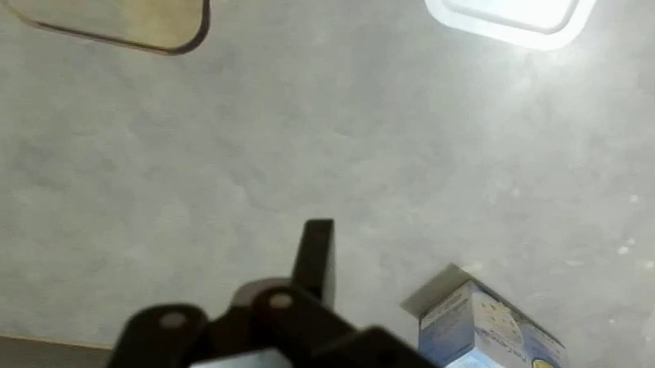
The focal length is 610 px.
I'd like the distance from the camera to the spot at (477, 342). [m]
Roughly 0.442m from the viewpoint.
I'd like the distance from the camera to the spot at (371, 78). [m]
Roughly 0.451m from the viewpoint.
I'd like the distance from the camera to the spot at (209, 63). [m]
Roughly 0.469m from the viewpoint.
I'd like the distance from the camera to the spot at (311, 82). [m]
Roughly 0.462m from the viewpoint.
